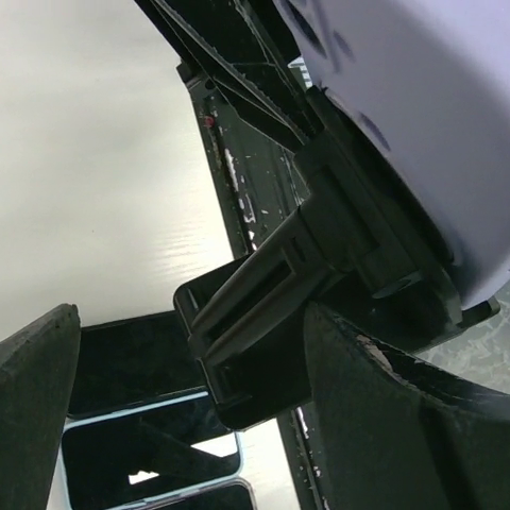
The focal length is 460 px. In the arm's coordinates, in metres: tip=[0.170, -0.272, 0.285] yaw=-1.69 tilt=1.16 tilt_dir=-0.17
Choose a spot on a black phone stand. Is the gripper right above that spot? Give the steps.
Black phone stand: at (291, 288)
Spot straight below the gripper: (162, 359)
Gap right in the image ≈ 0.031 m
Gap up in the image ≈ 0.007 m
Image right, in the arm's axes = (cos(yaw), sin(yaw)) = (cos(-1.69), sin(-1.69)) = (-0.119, -0.993)
Image up, in the arm's axes = (-sin(yaw), cos(yaw)) = (0.993, -0.119)
Move = gap right × image right + gap up × image up = 0.031 × (-0.119, -0.993) + 0.007 × (0.993, -0.119) = (0.003, -0.032) m
Goal = tip + move = (0.170, -0.272) + (0.003, -0.032) = (0.173, -0.304) m
Length of the move = √(0.003² + (-0.032)²) = 0.032 m
Lined up (within 0.02 m)? 0.032 ≥ 0.02, so no
